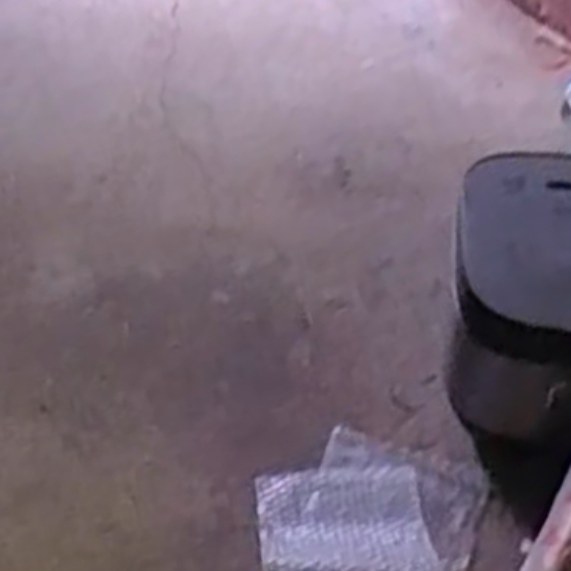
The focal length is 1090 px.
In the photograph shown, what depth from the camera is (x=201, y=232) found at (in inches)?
62.26

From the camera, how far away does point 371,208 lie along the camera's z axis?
1.60 meters

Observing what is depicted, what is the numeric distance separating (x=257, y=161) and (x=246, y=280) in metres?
0.27

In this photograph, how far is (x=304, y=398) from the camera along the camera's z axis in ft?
4.36

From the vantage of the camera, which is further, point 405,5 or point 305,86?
point 405,5

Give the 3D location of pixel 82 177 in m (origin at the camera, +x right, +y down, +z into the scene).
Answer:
(-0.312, -0.166, 1.656)

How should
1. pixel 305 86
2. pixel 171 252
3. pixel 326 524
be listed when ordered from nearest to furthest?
1. pixel 326 524
2. pixel 171 252
3. pixel 305 86

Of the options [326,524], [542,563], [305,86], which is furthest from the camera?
[305,86]

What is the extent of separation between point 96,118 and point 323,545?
0.90 meters

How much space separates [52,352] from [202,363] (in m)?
0.19

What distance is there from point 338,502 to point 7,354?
46.9cm

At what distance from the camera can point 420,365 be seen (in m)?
1.35

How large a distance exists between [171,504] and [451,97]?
0.89 metres

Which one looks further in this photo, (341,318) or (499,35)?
(499,35)

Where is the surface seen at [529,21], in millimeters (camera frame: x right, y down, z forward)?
(445, -483, 1977)

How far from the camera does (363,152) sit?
1.70 m

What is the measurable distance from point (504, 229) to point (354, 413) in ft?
0.95

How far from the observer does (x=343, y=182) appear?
165.4 cm

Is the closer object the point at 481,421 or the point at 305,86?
the point at 481,421

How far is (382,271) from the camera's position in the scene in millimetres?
1504

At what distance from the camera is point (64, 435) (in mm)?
1290

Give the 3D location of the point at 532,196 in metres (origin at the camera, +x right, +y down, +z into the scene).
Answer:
(0.281, -0.102, 1.244)

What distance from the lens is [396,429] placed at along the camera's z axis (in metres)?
1.29
